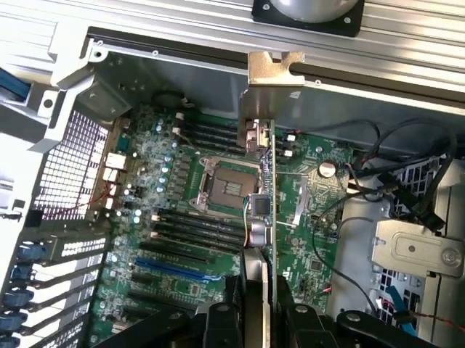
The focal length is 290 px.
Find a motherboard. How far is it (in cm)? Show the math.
Pixel: (183, 181)
Opposite edges: (110, 224), (336, 250)
Apparent size = √((336 - 110)² + (250 - 224)²) = 227 px
Real size ≈ 29.2 cm
Distance = focal length · real size / apparent size = 290 · 29.2 / 227 = 37.3 cm
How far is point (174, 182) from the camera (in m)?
0.377
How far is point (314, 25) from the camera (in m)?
0.415
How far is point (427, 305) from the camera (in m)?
0.267
